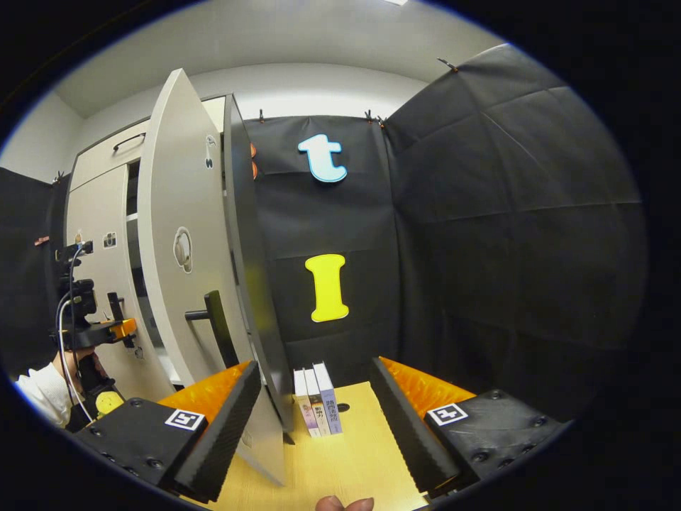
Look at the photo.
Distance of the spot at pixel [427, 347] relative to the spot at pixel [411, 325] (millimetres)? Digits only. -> 141
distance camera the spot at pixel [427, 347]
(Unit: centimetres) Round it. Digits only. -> 86
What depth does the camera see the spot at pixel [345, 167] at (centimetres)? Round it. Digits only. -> 97
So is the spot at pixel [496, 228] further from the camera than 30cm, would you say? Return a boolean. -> True
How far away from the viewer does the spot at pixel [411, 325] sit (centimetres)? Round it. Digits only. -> 95
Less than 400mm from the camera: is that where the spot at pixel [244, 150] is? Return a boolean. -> False
